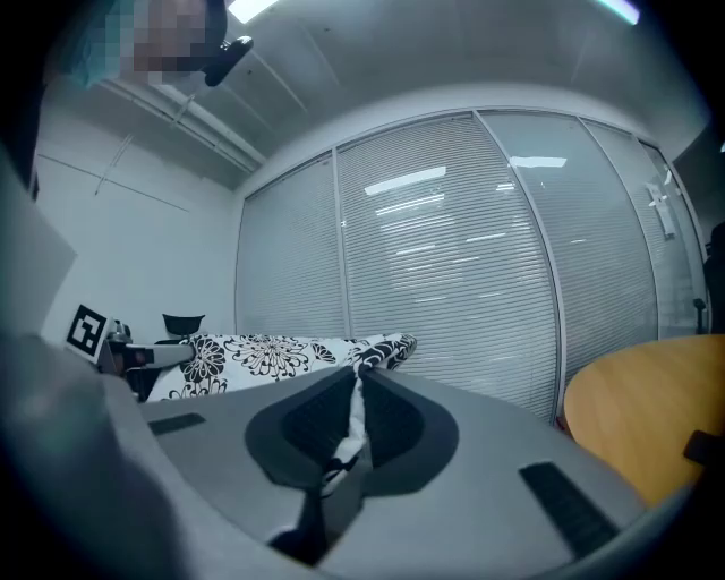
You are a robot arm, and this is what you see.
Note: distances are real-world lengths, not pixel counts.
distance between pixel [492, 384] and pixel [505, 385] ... 0.060 m
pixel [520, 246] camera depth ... 0.583 m
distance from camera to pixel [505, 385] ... 0.516 m
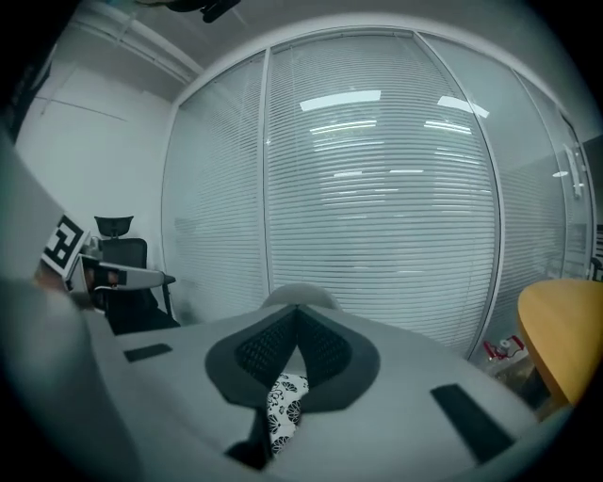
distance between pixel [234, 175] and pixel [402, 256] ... 0.846 m
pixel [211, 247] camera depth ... 0.748 m
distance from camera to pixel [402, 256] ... 0.454 m
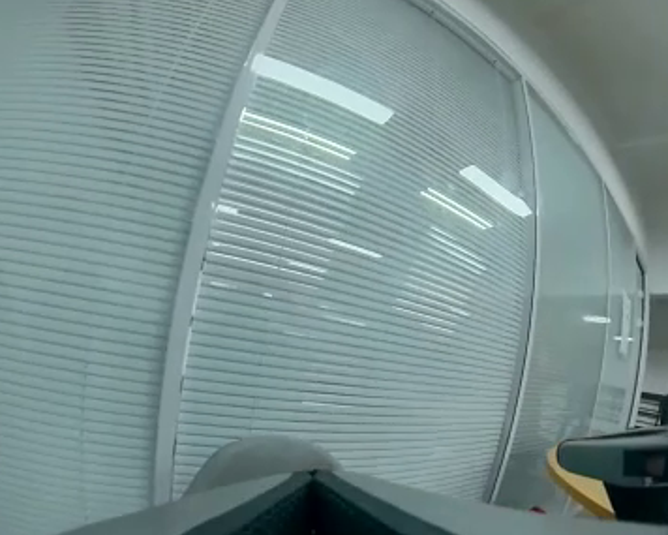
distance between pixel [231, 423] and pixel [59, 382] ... 0.338 m
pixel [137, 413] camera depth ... 0.391 m
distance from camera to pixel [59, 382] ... 0.338 m
